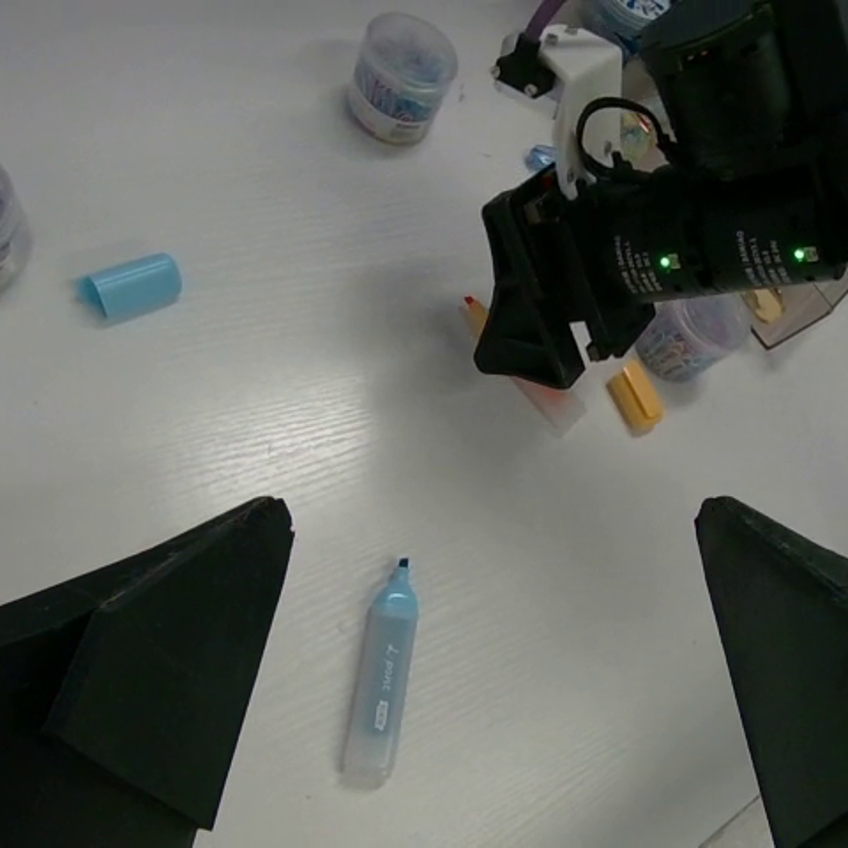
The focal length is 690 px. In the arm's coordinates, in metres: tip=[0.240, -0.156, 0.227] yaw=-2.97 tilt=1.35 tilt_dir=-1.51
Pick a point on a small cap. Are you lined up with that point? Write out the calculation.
Small cap: at (138, 287)
Spot straight below the gripper: (320, 642)
Gap right in the image ≈ -0.109 m
Gap up in the image ≈ 0.158 m
Image right, in the arm's axes = (cos(yaw), sin(yaw)) = (cos(-2.97), sin(-2.97)) = (-0.985, -0.171)
Image up, in the arm's axes = (-sin(yaw), cos(yaw)) = (0.171, -0.985)
Move = gap right × image right + gap up × image up = -0.109 × (-0.985, -0.171) + 0.158 × (0.171, -0.985) = (0.134, -0.137) m
Target = tip + move = (0.240, -0.156) + (0.134, -0.137) = (0.374, -0.293) m
Distance to move = √(0.134² + (-0.137)²) = 0.192 m
Lined up (within 0.02 m)? 0.192 ≥ 0.02, so no
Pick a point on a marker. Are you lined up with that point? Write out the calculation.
Marker: at (394, 613)
Spot straight below the gripper: (320, 642)
Gap right in the image ≈ 0.032 m
Gap up in the image ≈ 0.013 m
Image right, in the arm's axes = (cos(yaw), sin(yaw)) = (cos(-2.97), sin(-2.97)) = (-0.985, -0.171)
Image up, in the arm's axes = (-sin(yaw), cos(yaw)) = (0.171, -0.985)
Move = gap right × image right + gap up × image up = 0.032 × (-0.985, -0.171) + 0.013 × (0.171, -0.985) = (-0.029, -0.018) m
Target = tip + move = (0.240, -0.156) + (-0.029, -0.018) = (0.211, -0.174) m
Distance to move = √((-0.029)² + (-0.018)²) = 0.034 m
Lined up (within 0.02 m)? 0.034 ≥ 0.02, so no
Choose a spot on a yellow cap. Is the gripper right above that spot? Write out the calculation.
Yellow cap: at (633, 393)
Spot straight below the gripper: (320, 642)
Gap right in the image ≈ 0.180 m
Gap up in the image ≈ 0.165 m
Image right, in the arm's axes = (cos(yaw), sin(yaw)) = (cos(-2.97), sin(-2.97)) = (-0.985, -0.171)
Image up, in the arm's axes = (-sin(yaw), cos(yaw)) = (0.171, -0.985)
Move = gap right × image right + gap up × image up = 0.180 × (-0.985, -0.171) + 0.165 × (0.171, -0.985) = (-0.149, -0.193) m
Target = tip + move = (0.240, -0.156) + (-0.149, -0.193) = (0.091, -0.349) m
Distance to move = √((-0.149)² + (-0.193)²) = 0.244 m
Lined up (within 0.02 m)? 0.244 ≥ 0.02, so no
